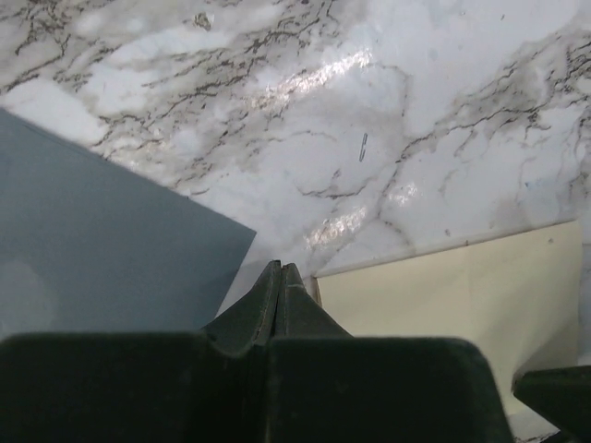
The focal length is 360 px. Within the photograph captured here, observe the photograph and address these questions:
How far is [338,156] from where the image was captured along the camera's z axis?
0.521 feet

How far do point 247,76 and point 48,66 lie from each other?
2.85 inches

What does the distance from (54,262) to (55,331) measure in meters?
0.029

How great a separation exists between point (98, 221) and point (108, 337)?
0.408 feet

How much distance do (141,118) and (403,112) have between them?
0.362ft

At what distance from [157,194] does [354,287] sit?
0.096 meters

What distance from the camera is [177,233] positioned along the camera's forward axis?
0.490 ft

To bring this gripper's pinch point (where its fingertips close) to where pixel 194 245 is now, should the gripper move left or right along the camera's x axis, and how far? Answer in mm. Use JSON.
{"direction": "left", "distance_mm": 37}

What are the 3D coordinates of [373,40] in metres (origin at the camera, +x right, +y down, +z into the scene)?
(0.032, -0.079, 0.153)

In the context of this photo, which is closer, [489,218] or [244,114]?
[244,114]

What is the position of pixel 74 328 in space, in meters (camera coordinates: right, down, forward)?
(-0.091, 0.042, 0.146)

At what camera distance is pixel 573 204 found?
19.0cm

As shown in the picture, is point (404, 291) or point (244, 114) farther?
point (404, 291)

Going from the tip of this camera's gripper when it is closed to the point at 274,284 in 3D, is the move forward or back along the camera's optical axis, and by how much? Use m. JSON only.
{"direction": "back", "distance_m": 0.034}

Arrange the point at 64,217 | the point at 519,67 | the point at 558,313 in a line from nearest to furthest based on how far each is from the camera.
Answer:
the point at 64,217 → the point at 519,67 → the point at 558,313

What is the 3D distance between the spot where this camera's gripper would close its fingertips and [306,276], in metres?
0.020

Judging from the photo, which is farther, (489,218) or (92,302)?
(489,218)

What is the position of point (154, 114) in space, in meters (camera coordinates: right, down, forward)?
(-0.056, -0.043, 0.140)

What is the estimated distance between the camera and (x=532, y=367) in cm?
20.2

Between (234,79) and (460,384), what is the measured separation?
140mm

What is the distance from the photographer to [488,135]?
0.172m

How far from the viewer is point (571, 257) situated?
195 millimetres

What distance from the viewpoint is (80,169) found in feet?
0.451

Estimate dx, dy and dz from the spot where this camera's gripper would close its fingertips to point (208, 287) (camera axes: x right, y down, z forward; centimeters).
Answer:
(-3.2, 0.8, 0.7)

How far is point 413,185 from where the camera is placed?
0.168 m

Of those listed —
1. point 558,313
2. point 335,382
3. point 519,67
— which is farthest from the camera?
point 558,313

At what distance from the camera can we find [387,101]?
159mm
